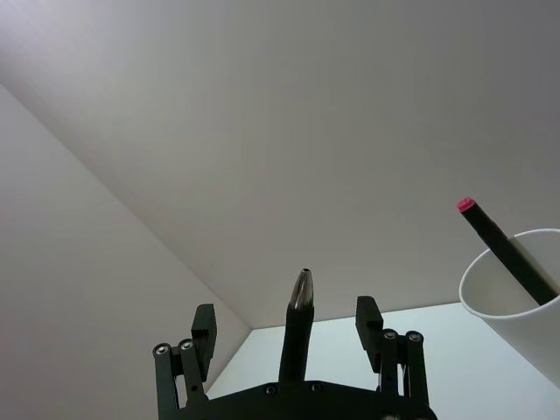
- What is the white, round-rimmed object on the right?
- It looks like a white cup or similar container.
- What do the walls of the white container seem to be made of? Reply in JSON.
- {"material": "plastic or paper", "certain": false}
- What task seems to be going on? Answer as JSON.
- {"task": "possibly picking up pens or placing them in a cup", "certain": false}
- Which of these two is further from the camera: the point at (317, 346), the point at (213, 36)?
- The farther one is the point at (317, 346).
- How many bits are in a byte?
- Eight bits
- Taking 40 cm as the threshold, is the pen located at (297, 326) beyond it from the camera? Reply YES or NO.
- NO
